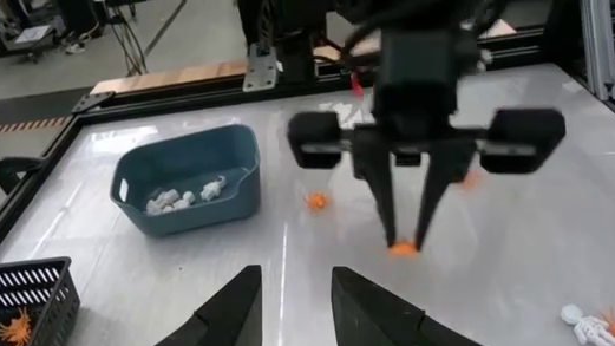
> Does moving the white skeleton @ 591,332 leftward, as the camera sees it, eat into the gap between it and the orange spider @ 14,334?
yes
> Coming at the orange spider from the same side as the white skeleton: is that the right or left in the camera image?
right
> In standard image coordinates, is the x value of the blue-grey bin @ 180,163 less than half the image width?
yes
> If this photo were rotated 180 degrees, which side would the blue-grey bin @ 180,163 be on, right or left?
right
